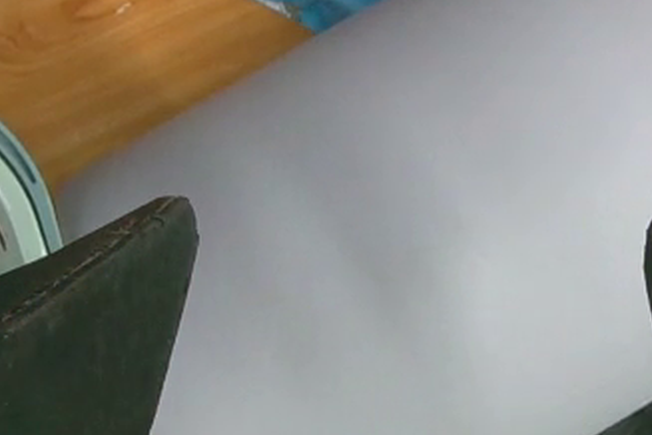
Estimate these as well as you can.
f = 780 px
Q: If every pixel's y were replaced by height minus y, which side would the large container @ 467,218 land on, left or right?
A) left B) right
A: B) right
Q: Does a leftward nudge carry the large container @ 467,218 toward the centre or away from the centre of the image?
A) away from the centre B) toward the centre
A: B) toward the centre
